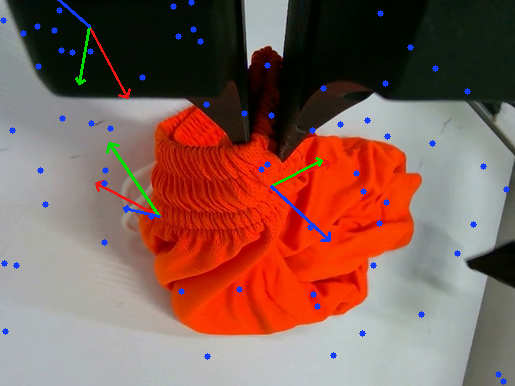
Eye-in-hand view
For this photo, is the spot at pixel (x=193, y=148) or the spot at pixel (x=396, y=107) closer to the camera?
spot at pixel (x=193, y=148)
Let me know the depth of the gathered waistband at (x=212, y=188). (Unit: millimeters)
141
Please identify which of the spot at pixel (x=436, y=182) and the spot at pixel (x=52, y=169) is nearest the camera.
spot at pixel (x=52, y=169)
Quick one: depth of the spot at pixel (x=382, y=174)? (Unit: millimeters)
409
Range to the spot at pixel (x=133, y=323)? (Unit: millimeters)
300
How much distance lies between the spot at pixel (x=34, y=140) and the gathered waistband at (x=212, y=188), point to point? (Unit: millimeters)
201
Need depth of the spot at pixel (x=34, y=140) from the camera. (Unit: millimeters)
256
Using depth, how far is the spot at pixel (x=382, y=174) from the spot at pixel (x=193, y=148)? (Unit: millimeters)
333
